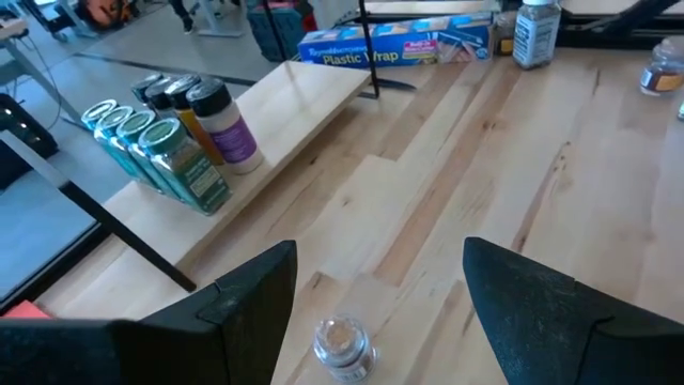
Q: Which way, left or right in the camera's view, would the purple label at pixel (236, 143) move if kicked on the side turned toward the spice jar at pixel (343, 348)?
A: Left
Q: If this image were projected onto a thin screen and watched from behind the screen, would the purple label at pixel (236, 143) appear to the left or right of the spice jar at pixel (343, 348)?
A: Right
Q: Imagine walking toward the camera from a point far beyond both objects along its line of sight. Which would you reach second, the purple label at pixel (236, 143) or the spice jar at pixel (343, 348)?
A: The spice jar
